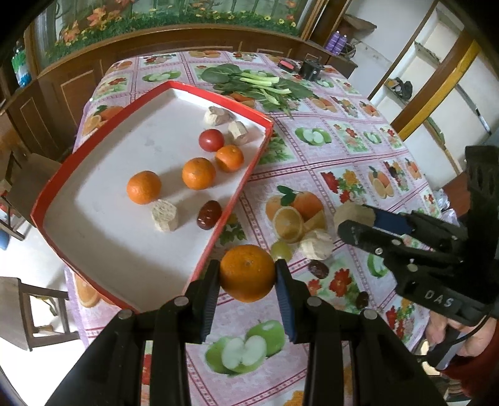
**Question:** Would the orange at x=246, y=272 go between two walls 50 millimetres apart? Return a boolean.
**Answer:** true

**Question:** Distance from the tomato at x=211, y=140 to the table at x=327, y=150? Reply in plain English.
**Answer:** It's about 213 millimetres.

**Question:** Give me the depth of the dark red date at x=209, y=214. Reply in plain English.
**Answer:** Its depth is about 182 millimetres.

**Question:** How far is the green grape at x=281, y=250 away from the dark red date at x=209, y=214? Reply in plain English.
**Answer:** Looks like 82 millimetres.

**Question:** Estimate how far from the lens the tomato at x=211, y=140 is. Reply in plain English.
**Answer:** I'd estimate 214 millimetres.

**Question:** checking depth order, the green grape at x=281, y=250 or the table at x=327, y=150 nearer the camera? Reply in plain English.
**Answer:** The green grape is closer to the camera.

